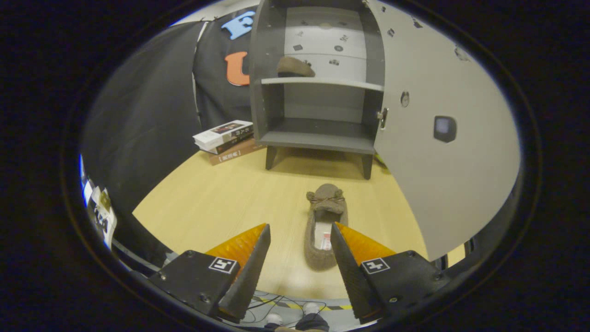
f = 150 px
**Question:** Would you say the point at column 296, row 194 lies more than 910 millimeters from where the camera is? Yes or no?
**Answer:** no

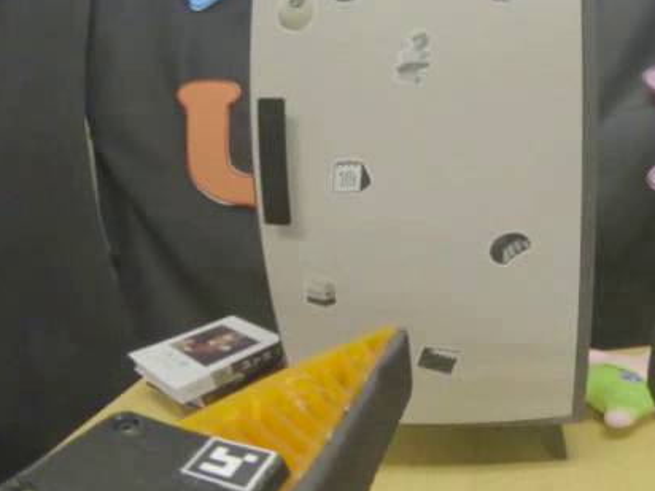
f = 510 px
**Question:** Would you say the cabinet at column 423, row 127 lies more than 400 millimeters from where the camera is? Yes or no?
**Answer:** yes

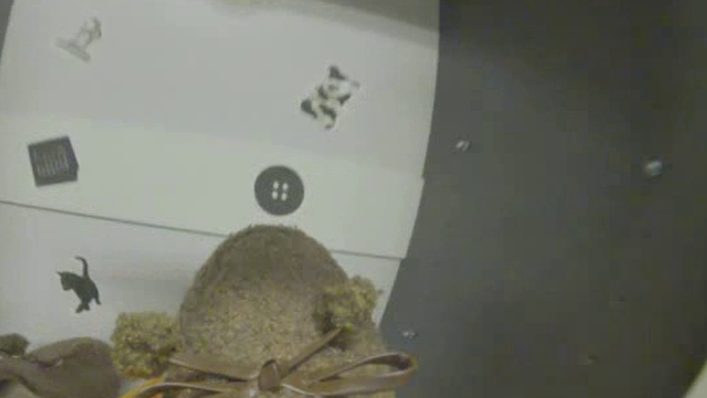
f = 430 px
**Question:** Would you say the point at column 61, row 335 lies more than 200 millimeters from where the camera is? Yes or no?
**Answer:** yes

